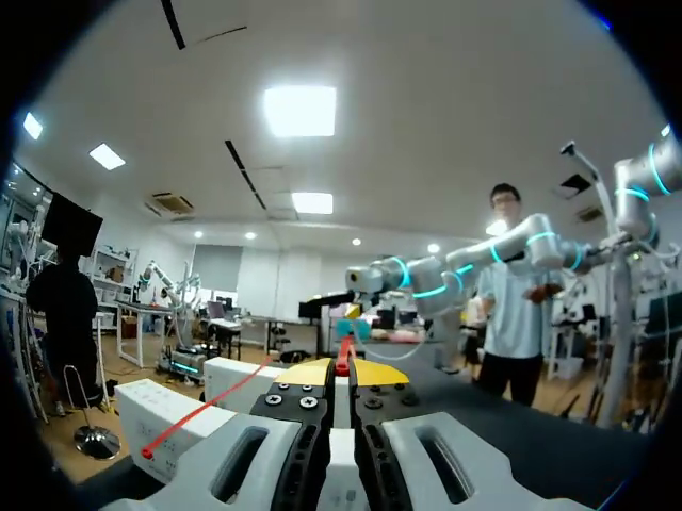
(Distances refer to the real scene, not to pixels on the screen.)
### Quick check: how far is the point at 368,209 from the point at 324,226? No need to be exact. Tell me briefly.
roughly 0.9 metres

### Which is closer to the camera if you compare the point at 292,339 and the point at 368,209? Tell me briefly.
The point at 368,209 is in front.

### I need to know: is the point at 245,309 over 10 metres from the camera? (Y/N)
N

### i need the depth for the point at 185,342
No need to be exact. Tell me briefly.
The camera is 2.2 metres from the point at 185,342.

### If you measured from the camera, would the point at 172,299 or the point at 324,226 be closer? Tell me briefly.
The point at 172,299 is the nearer one.

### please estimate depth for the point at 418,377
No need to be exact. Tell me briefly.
Roughly 0.7 metres.

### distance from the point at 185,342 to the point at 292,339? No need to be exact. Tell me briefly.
2.7 metres or so.

